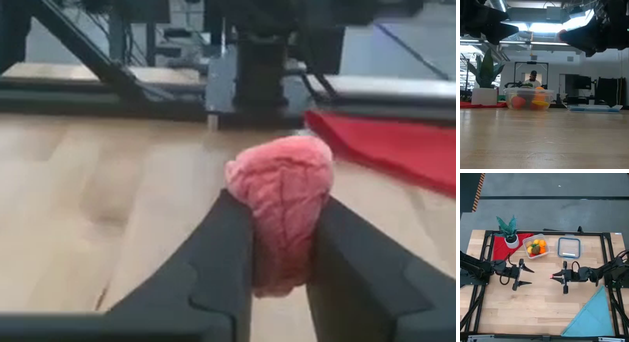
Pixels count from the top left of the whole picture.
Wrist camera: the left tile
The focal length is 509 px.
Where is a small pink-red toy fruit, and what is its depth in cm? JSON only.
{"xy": [280, 208], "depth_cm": 9.5}
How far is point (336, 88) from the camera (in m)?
0.661
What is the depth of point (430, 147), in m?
0.525
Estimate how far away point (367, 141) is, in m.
0.522
